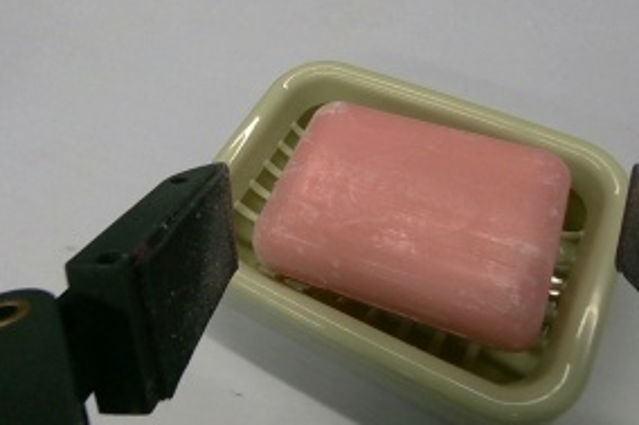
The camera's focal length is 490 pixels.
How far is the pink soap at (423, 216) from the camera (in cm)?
12.8
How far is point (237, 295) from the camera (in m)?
0.14
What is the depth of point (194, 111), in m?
0.21
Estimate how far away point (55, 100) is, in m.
0.22
